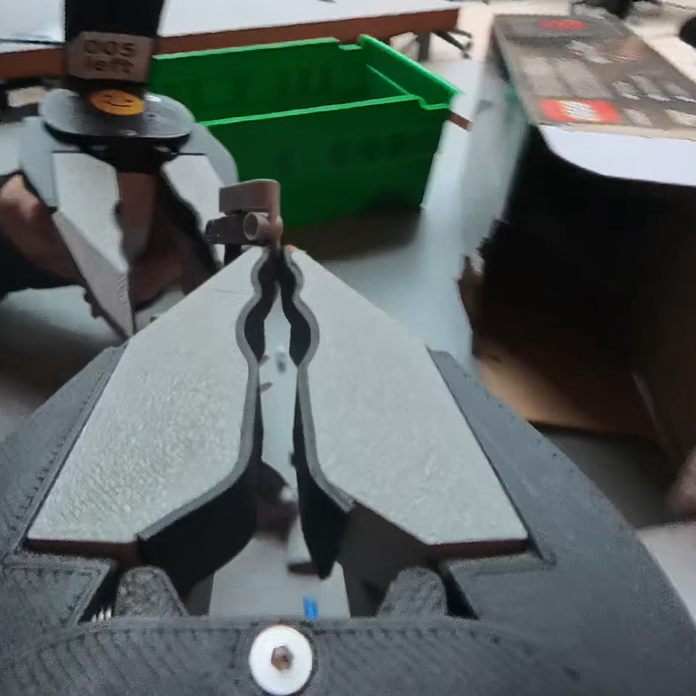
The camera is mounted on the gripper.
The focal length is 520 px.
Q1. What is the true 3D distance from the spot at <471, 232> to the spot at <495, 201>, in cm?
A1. ~9.8cm

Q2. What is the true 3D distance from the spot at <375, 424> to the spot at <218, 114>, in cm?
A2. ~53.6cm

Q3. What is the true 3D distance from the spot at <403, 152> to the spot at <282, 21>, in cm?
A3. ~47.4cm

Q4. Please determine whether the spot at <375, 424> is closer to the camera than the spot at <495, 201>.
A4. Yep.

